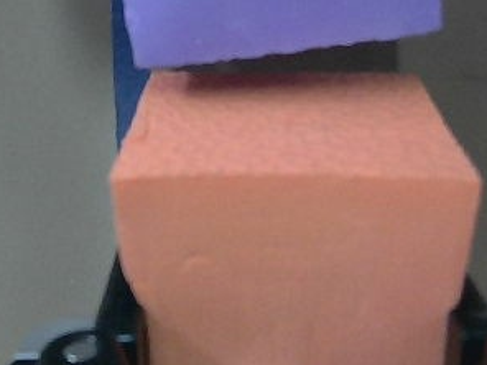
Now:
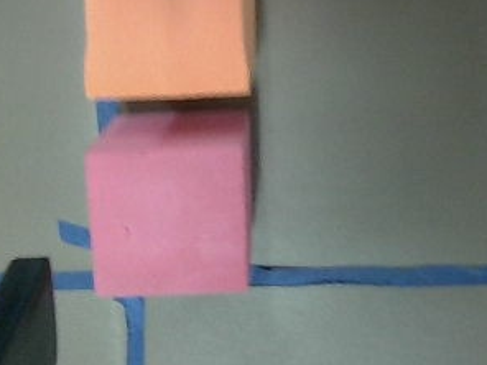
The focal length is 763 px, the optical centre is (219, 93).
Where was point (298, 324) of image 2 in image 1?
out of view
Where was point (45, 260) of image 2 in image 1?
on the gripper
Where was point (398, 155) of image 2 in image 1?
out of view
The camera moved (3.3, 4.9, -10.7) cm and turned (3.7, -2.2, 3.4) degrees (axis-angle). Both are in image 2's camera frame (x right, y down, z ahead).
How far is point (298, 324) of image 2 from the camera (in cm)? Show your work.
Same point in image 1: out of view, so can't triangulate
Estimated depth ≈ 32.7 cm
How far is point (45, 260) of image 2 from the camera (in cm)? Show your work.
Same point in image 1: it moves with the camera, so can't triangulate
Estimated depth ≈ 13.7 cm
